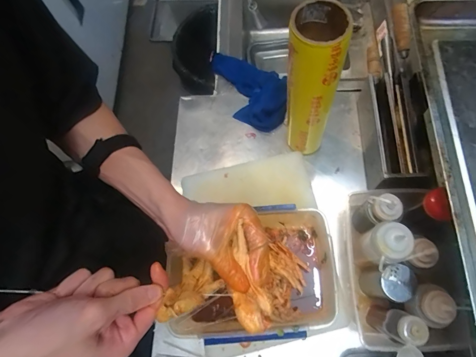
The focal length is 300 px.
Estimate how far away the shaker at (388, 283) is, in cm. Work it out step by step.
Edges: (358, 283), (417, 283)
Real size ≈ 11.0 cm
Size in the image = 417 - 358 = 59 px
Depth = focal length · real size / size in the image = 300 · 11.0 / 59 = 55.9 cm
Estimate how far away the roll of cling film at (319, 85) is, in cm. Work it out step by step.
Edges: (321, 0), (316, 151)
Real size ≈ 30.2 cm
Size in the image = √((321 - 316)² + (151 - 0)²) = 151 px
Depth = focal length · real size / size in the image = 300 · 30.2 / 151 = 60.0 cm
